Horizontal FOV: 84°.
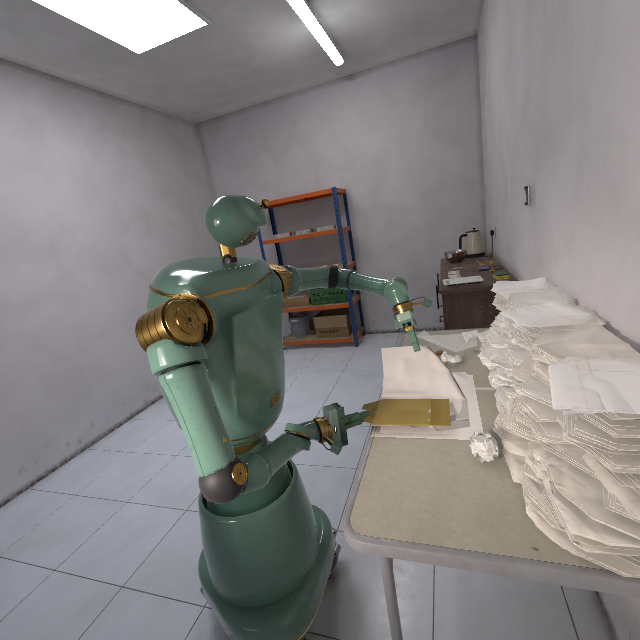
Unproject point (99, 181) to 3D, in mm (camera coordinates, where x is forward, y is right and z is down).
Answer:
(2812, -1746, -1097)

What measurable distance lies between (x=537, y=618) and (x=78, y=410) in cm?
280.4

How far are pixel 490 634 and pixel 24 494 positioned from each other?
100.56 inches

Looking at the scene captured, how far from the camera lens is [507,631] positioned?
107.3 cm

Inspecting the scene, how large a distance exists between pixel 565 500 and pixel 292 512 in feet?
2.339

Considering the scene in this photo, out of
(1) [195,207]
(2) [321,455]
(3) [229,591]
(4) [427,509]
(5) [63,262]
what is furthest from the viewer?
(1) [195,207]

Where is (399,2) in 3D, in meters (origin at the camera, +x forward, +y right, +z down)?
(2.359, 0.528, -2.109)

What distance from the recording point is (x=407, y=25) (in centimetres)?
266.6

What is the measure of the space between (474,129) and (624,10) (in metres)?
2.801

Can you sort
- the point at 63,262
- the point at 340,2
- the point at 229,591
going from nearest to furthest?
the point at 229,591 < the point at 340,2 < the point at 63,262

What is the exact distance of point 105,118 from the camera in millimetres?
2903

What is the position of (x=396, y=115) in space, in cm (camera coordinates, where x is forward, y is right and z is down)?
(334.7, 72.1, -192.7)

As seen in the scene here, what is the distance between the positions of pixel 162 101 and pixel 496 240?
125.43 inches

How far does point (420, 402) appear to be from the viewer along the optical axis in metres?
1.065

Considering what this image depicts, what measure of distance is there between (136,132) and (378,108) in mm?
2237

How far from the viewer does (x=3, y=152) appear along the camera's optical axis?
2.206 m

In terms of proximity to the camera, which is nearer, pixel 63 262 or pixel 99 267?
pixel 63 262

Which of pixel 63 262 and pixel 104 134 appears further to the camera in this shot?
pixel 104 134

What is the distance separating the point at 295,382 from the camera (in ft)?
10.179

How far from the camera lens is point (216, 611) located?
1.056 meters

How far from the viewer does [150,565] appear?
4.962 ft

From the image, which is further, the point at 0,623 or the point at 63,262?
the point at 63,262

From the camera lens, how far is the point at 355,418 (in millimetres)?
1008
